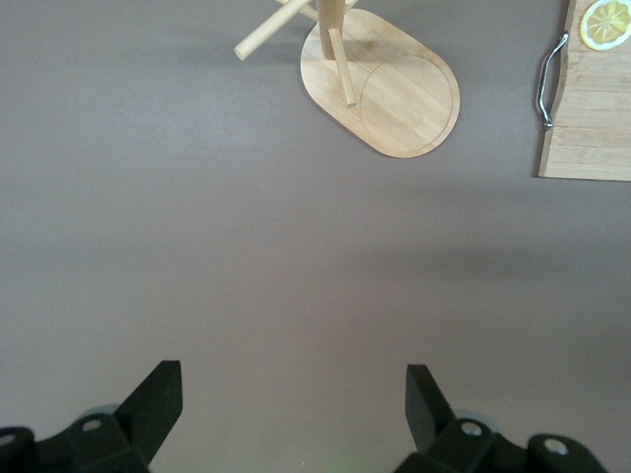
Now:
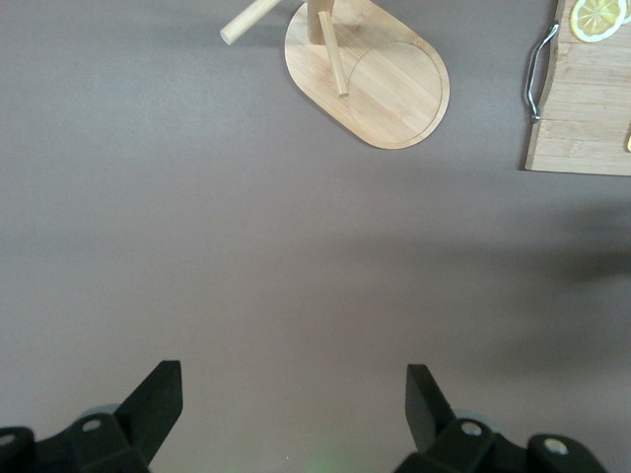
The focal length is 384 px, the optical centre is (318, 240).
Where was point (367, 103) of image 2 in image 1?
[379, 114]
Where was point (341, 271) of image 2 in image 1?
[356, 277]
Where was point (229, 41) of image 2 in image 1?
[242, 57]
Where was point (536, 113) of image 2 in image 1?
[548, 121]
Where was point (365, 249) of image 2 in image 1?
[379, 256]
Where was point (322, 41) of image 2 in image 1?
[334, 57]
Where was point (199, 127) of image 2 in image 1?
[221, 139]
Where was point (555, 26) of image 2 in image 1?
[564, 35]
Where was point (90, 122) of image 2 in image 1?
[121, 136]
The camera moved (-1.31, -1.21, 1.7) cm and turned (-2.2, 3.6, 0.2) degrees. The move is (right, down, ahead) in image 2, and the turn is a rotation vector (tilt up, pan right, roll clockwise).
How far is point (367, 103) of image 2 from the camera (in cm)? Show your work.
Match in image 1: (379, 114)
Lens distortion: small
With the camera's turn undone = (379, 114) rotated by (2.2, -3.6, -0.2) degrees = (355, 98)
Shift in x = 355 - 367 = -12 px
Pixels from centre = 355 - 318 = 37 px
Depth = (focal length × move right - pixels from centre × move ahead) / shift = (384 × (-1.31) - 37 × 1.7) / (-12) = (-503.04 - 62.9) / (-12) = -565.94 / (-12) = 47.2 cm
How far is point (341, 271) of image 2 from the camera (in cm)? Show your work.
Match in image 1: (356, 277)
Lens distortion: small
With the camera's turn undone = (356, 277) rotated by (2.2, -3.6, -0.2) degrees = (332, 262)
Shift in x = 332 - 341 = -9 px, too small to triangulate
Estimated depth ≈ 54.5 cm
